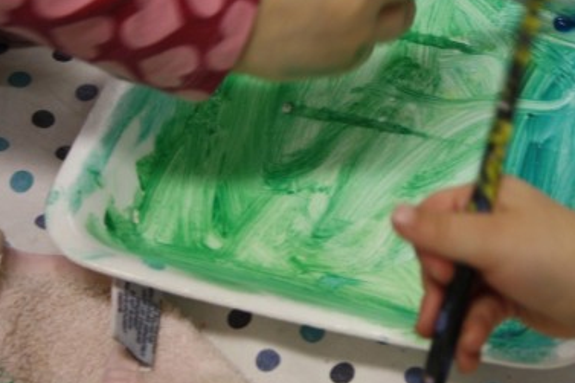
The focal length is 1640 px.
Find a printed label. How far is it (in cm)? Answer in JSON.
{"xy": [136, 319], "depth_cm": 69.2}
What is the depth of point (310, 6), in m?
0.653
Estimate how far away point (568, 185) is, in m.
0.739
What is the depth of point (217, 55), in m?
0.655
